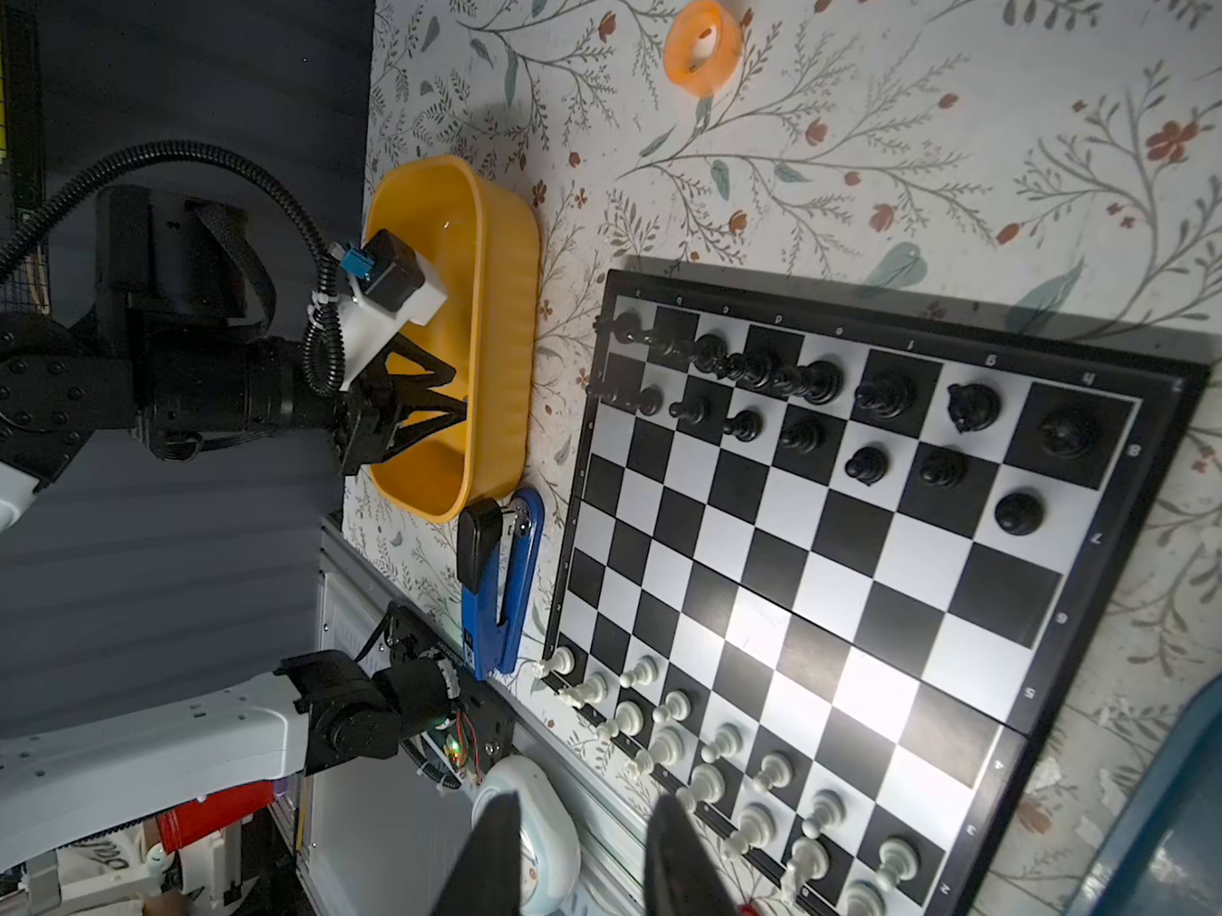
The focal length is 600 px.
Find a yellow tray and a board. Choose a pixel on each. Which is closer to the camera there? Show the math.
Yellow tray: pixel (487, 305), depth ≈ 40.8 cm
Board: pixel (849, 620), depth ≈ 28.9 cm
Depths: 28.9 < 40.8
Answer: board
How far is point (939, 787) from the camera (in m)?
0.266
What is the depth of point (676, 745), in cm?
36.1
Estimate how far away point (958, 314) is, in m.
0.261
